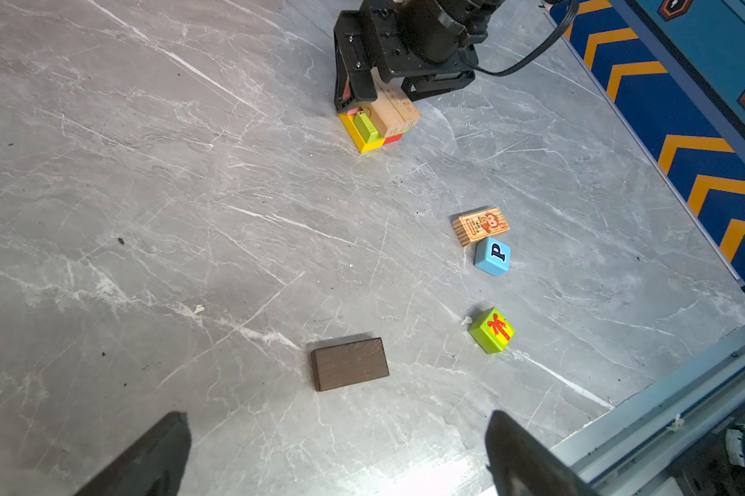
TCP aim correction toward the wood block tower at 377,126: Right by 4.5 cm and up by 5.2 cm.
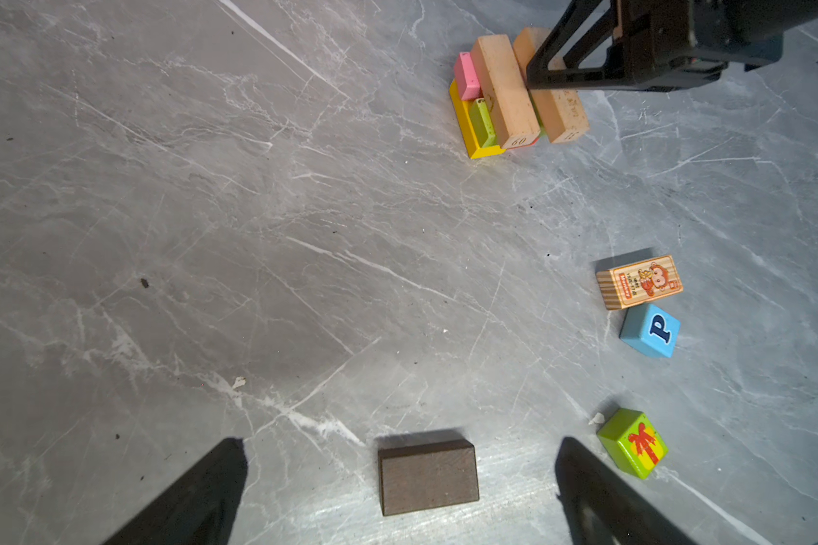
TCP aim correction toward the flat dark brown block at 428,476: Right by 1.8 cm and down by 10.3 cm.
